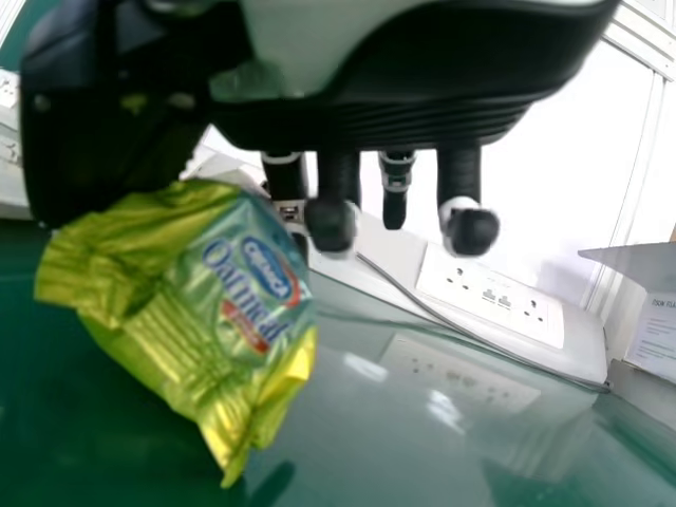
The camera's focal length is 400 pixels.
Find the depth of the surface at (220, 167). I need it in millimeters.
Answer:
536 millimeters
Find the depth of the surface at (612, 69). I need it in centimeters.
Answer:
55.9 centimeters
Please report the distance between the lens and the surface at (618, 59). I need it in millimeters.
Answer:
557 millimeters
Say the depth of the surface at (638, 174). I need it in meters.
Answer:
0.560 meters
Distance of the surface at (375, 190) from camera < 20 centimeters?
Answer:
no
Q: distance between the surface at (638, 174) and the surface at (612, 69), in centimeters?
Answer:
18.8 centimeters
